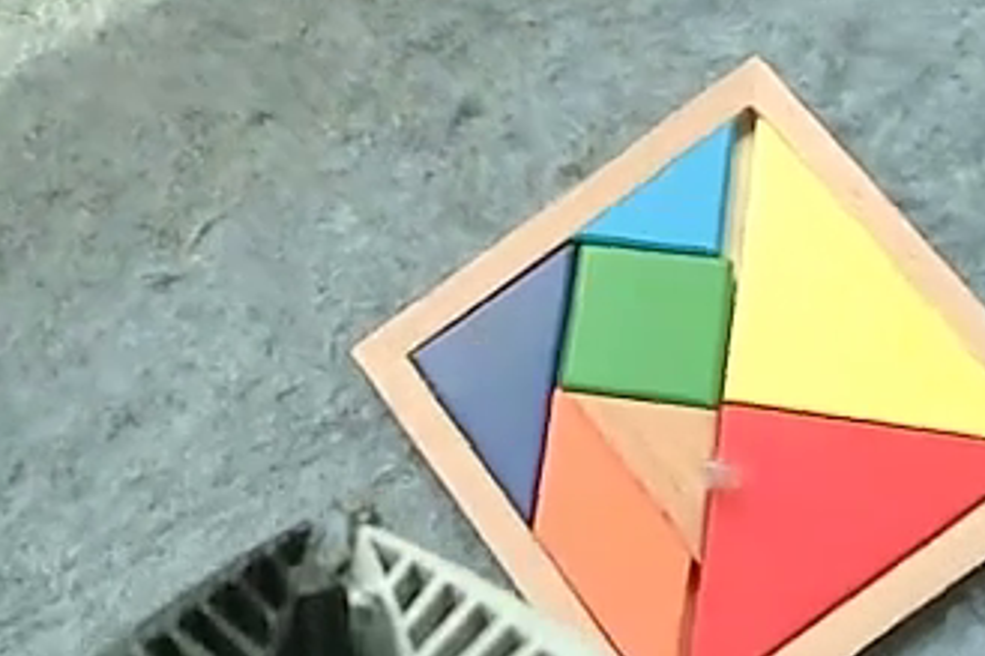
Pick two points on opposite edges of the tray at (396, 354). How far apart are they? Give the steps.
Actual size: about 12.2 cm
Edges: (573, 189), (894, 630)
Size in pixels = sqrt((894 - 573)^2 + (630 - 189)^2) = 545 px
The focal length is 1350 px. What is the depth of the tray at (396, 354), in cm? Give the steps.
Depth = focal length * actual size / size in pixels = 1350 * 12.2 / 545 = 30.2 cm
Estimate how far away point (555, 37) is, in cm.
34.4
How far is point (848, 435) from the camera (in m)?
0.297
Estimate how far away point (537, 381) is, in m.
0.313
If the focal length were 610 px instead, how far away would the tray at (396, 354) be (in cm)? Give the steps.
Depth = focal length * actual size / size in pixels = 610 * 12.2 / 545 = 13.7 cm
